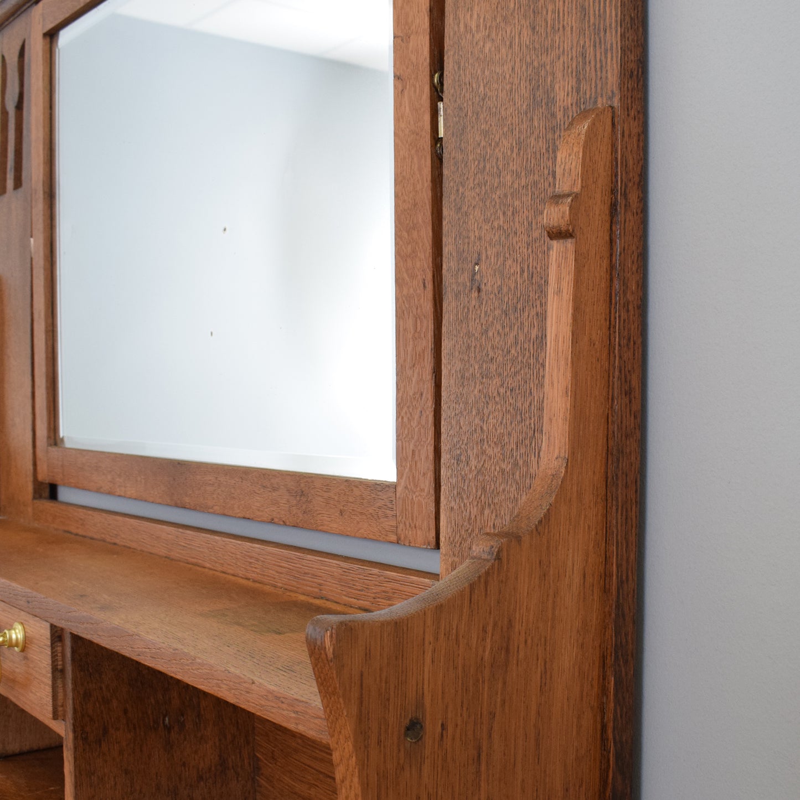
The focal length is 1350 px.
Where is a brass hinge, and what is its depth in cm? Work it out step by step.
Position in the image: (440, 111)
Opposite edges: (439, 70), (440, 158)
Apparent size = √((440 − 439)² + (158 − 70)²) = 88 px
Actual size ≈ 5.0 cm
Distance = focal length × actual size / apparent size = 1350 × 5.0 / 88 = 76.7 cm
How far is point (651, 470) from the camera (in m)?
0.67
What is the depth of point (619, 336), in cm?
65.0
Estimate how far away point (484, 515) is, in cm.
70.7
